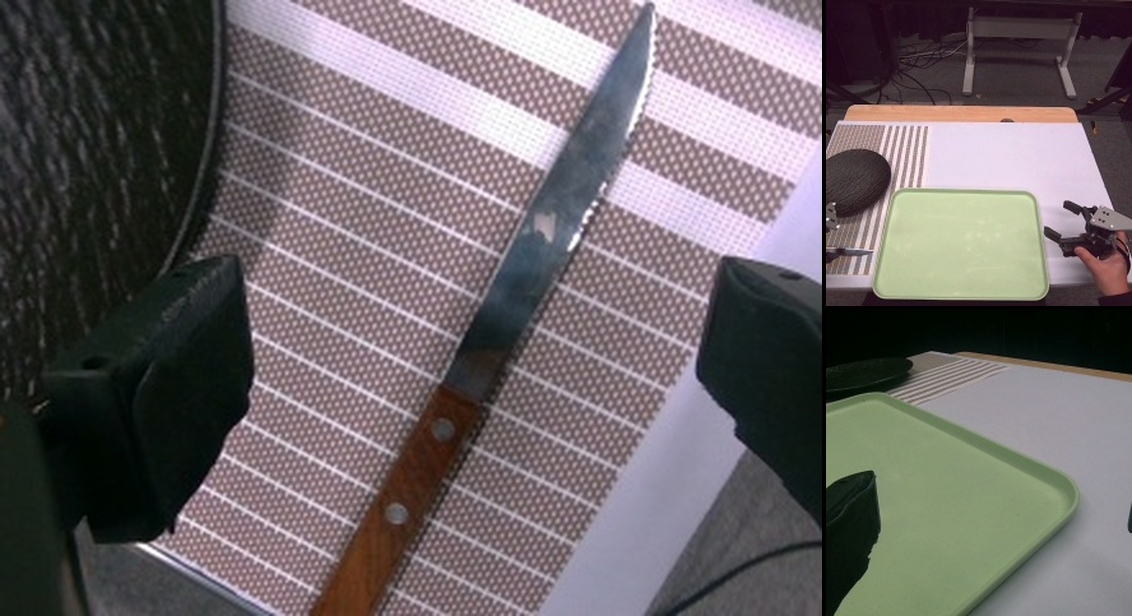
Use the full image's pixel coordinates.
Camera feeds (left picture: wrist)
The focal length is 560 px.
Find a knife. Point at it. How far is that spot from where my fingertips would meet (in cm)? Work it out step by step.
Where the fingertips would meet: pixel (486, 318), depth ~ 11.2 cm
Knife: pixel (507, 309), depth ~ 14.9 cm
Forward = object depth - fingertip depth = 14.9 - 11.2 = 3.7 cm
Right of the fingertips ~ 0.9 cm
Down from the fingertips ~ -0.2 cm
Distance = sqrt(forward**2 + right**2 + down**2) = sqrt(3.7**2 + 0.9**2 + (-0.2)**2) = 3.8 cm
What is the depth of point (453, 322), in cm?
15.4
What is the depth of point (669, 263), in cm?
14.6
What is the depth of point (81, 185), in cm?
14.7
